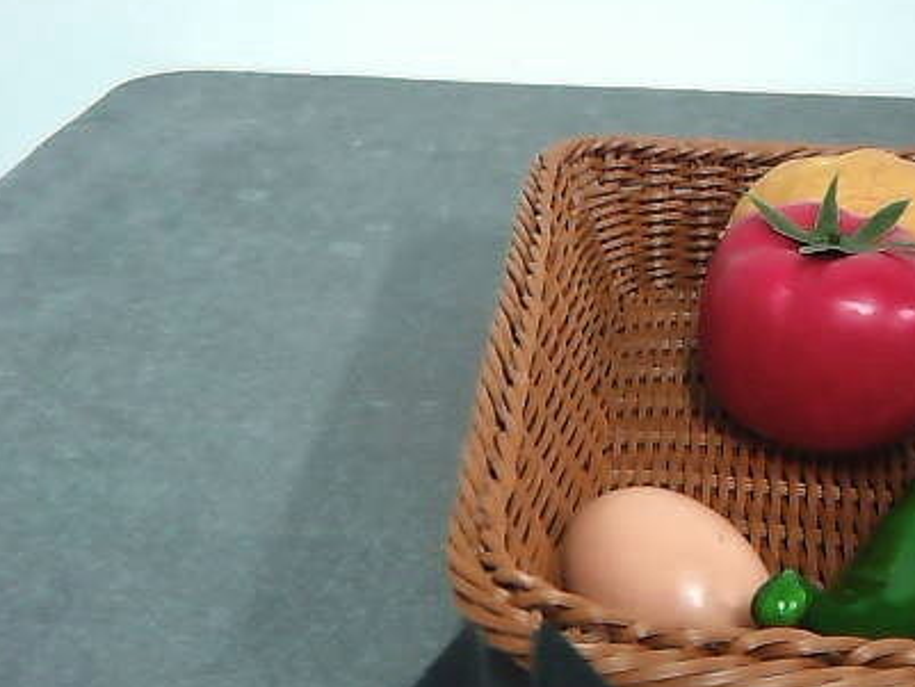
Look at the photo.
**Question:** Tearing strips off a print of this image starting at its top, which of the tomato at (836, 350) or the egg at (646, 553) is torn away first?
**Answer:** The tomato.

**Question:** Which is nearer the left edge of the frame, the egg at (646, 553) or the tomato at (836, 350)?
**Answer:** The egg.

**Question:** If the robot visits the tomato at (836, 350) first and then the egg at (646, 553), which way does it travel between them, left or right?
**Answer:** Left.

